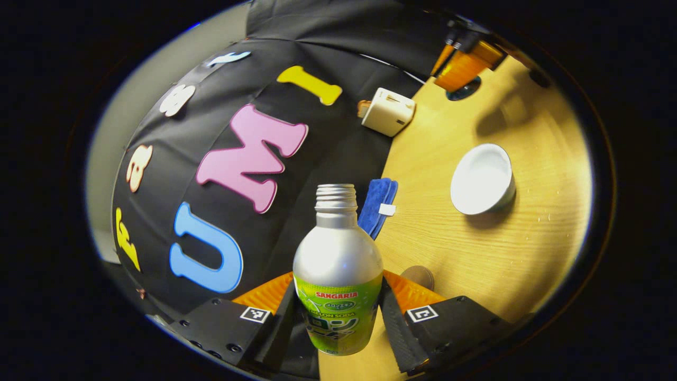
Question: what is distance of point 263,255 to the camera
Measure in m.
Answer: 0.475 metres

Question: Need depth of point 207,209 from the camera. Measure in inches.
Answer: 17.1 inches

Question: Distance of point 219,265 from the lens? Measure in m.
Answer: 0.413 metres

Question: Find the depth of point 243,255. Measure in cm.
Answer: 45.0 centimetres

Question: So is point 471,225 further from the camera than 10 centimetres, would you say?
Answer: Yes

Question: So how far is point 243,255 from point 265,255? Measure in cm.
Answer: 7.6 centimetres

